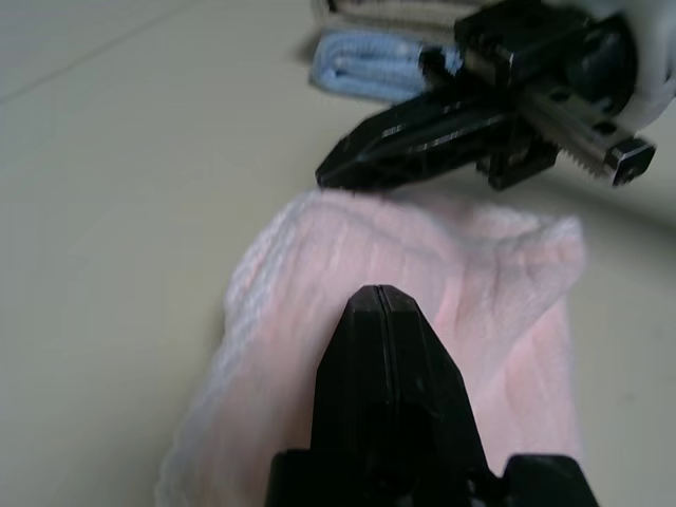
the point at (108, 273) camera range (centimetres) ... 20.5
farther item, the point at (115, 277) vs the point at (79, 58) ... point at (79, 58)
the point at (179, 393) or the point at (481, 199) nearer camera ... point at (179, 393)
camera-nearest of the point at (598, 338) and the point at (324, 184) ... point at (324, 184)
